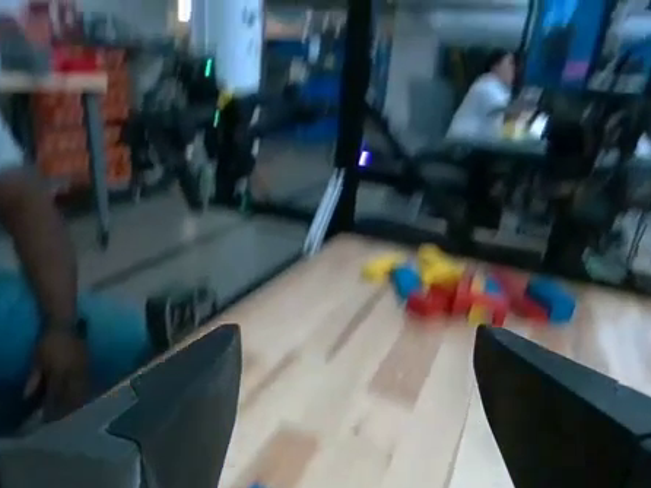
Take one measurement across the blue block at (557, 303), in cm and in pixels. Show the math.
Actual size ≈ 6.9 cm
Endpoints: (534, 278), (570, 318)
Size in the image = √((570 − 534)² + (318 − 278)²) = 54 px
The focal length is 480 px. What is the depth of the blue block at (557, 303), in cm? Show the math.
Depth = focal length × actual size ÷ size in the image = 480 × 6.9 ÷ 54 = 61.3 cm
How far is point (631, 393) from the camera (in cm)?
7.2
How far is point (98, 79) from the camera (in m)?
2.674
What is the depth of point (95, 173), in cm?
303.6
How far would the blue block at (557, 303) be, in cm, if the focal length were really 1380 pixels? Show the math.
Depth = focal length × actual size ÷ size in the image = 1380 × 6.9 ÷ 54 = 176.3 cm
